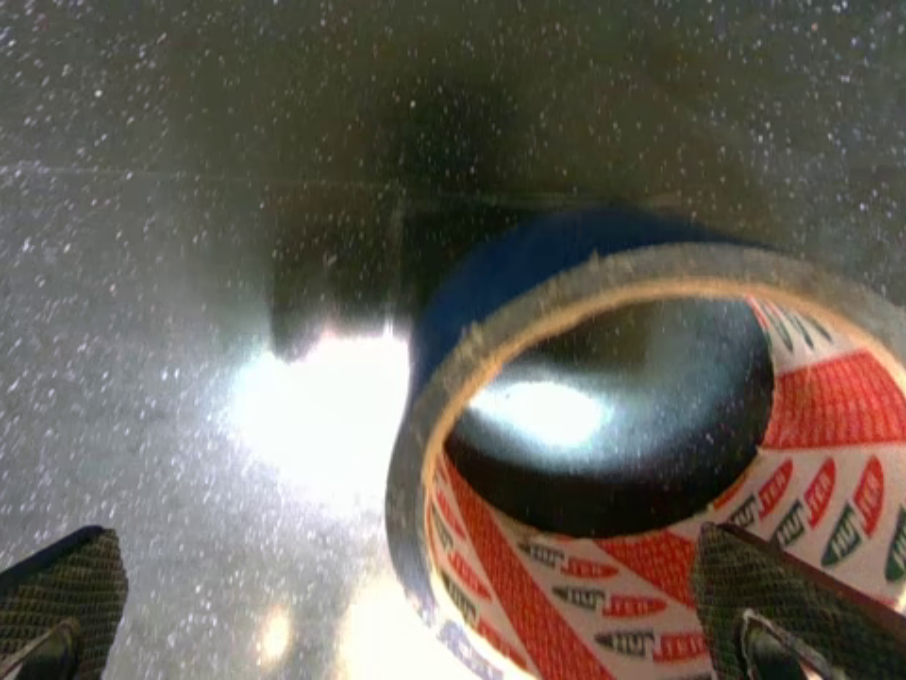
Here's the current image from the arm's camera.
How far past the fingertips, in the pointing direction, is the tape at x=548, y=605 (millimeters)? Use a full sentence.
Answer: In the gripper's forward direction, the gap from the tips to the tape at x=548, y=605 measures 14 millimeters.
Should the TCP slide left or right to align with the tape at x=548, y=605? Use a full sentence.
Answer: In the photo, the tape at x=548, y=605 is found to the right of the gripper.
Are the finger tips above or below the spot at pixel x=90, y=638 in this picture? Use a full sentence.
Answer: The finger tips appear above the spot at pixel x=90, y=638 in the picture.
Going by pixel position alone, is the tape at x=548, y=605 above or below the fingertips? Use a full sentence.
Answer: The tape at x=548, y=605 appears below the fingertips in the picture.
